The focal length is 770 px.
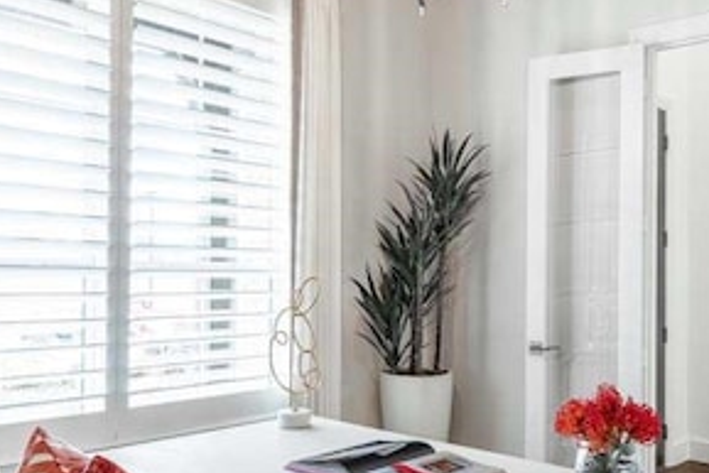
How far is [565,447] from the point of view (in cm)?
370

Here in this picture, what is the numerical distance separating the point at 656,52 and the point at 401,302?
5.81 feet

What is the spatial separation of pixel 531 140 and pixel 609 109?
0.43 metres

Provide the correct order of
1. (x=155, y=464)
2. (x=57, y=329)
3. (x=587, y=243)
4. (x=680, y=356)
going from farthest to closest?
(x=680, y=356) > (x=587, y=243) > (x=57, y=329) > (x=155, y=464)

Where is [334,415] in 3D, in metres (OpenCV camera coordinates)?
(-0.08, 0.89, 3.85)

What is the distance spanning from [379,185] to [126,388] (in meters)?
1.69

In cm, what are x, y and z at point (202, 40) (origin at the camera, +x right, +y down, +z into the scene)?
(-64, -85, 353)

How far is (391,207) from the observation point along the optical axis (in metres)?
4.23

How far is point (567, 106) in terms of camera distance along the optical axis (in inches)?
150

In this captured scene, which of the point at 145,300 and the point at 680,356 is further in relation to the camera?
the point at 680,356

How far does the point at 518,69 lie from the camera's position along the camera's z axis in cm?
406

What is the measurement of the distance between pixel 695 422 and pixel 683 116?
209cm

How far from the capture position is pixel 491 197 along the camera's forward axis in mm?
4148

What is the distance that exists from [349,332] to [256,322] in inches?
24.1

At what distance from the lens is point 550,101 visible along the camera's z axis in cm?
383

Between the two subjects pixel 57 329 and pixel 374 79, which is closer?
pixel 57 329

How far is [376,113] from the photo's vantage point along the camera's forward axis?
4225 mm

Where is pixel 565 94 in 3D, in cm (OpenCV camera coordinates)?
(109, -73, 383)

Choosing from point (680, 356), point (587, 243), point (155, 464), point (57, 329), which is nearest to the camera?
point (155, 464)

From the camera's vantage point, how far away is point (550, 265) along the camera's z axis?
149 inches

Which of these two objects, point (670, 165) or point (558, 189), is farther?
point (670, 165)

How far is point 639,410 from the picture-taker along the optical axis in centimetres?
154

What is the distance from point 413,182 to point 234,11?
133 centimetres
